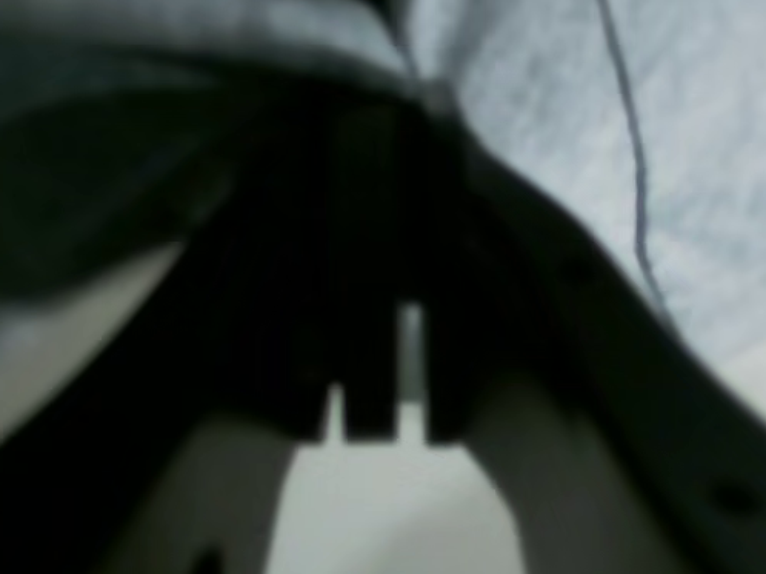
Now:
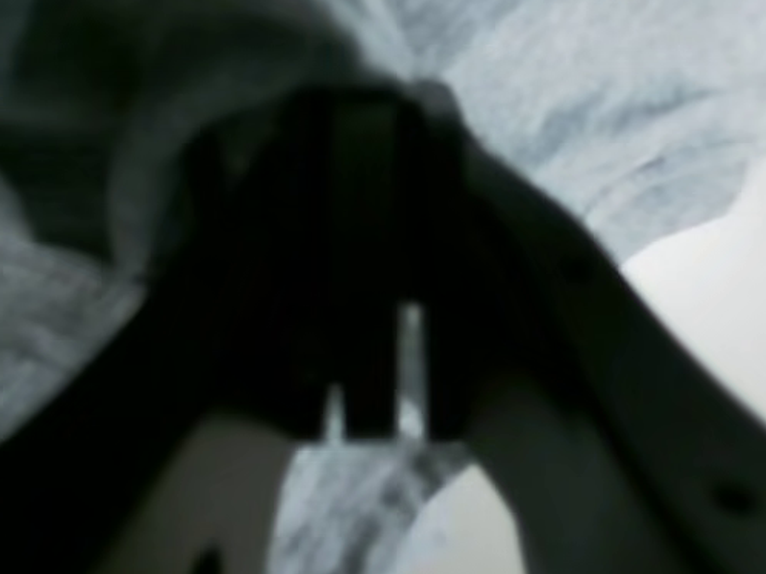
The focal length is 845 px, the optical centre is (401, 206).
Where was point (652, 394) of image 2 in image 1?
on the gripper
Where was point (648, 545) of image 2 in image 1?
on the gripper
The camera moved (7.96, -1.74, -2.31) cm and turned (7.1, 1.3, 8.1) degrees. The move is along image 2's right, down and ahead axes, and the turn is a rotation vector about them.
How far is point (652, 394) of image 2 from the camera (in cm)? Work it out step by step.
In image 1: it moves with the camera, so can't triangulate
Depth by eye ≈ 6.8 cm
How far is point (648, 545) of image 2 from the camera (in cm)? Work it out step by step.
In image 1: it moves with the camera, so can't triangulate
Depth by eye ≈ 5.9 cm
